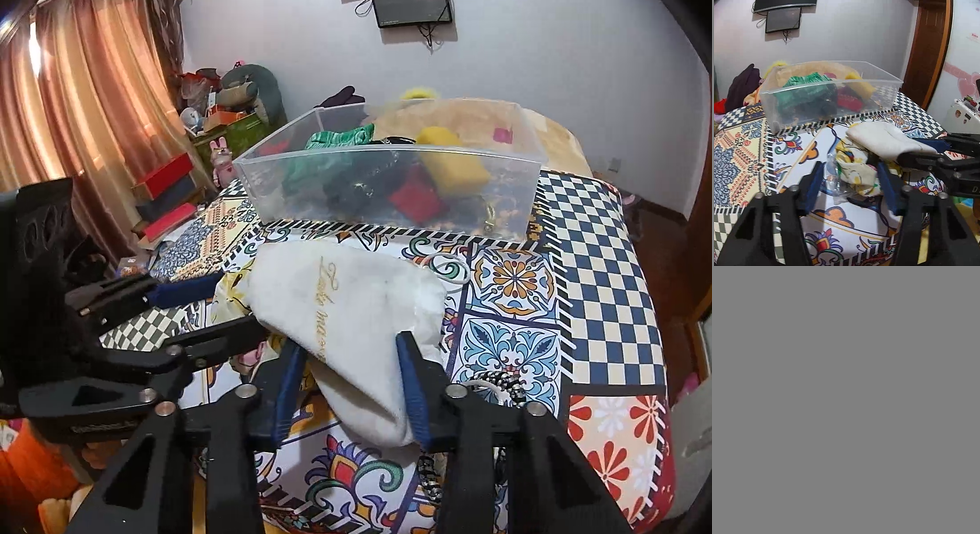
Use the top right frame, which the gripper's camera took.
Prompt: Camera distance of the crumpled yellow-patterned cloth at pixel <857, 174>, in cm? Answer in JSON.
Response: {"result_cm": 10.5}

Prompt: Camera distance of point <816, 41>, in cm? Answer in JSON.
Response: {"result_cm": 120.8}

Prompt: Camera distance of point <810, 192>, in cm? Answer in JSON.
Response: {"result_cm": 7.8}

